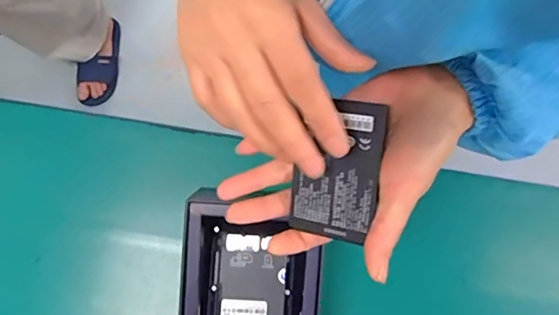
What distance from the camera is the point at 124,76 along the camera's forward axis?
4.206ft

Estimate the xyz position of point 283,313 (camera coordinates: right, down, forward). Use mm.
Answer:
(4, 136, 424)

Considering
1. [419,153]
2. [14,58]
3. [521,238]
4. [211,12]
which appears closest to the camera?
[211,12]

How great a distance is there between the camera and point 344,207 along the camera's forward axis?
12.17 inches

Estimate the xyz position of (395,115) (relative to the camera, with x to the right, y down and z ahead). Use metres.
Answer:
(0.071, -0.026, 0.299)

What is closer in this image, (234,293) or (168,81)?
(234,293)

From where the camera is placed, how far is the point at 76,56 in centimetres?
123.4

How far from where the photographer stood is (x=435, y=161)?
0.932 feet

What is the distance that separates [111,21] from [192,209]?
1049mm

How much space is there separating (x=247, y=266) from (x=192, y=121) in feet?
3.001

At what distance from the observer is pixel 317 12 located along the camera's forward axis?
0.924 ft

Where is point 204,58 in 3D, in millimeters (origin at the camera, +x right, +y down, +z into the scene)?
(-40, -53, 262)

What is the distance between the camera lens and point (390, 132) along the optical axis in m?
0.296

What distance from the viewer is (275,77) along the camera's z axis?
25.5 centimetres

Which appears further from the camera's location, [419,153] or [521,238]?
[521,238]

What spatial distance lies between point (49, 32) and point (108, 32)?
184mm

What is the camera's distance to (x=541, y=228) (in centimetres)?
61.6

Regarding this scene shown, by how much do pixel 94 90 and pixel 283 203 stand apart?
42.49 inches

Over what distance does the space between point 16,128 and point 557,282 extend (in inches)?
26.62

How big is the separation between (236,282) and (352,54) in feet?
0.774

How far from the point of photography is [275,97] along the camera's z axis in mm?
258

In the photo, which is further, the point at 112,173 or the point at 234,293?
the point at 112,173

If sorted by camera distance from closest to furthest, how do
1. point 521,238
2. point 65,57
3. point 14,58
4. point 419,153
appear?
point 419,153 → point 521,238 → point 65,57 → point 14,58
